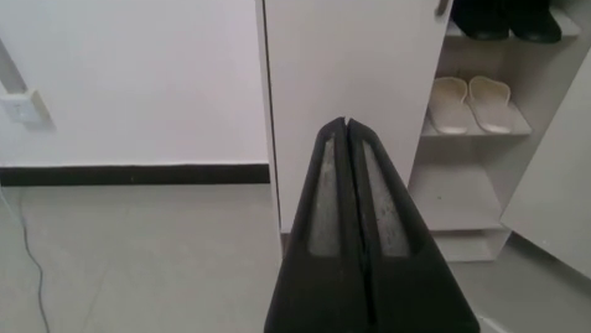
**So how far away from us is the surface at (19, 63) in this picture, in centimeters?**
Roughly 93.7 cm from the viewpoint.

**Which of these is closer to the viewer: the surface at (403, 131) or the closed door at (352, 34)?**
The closed door at (352, 34) is the nearer one.

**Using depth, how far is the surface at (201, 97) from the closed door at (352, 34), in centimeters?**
It's about 54.4 cm.

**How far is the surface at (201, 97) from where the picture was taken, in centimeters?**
Estimated at 100.4 cm.

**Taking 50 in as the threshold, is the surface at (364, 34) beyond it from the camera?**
No

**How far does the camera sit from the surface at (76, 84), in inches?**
38.5 in, roughly.

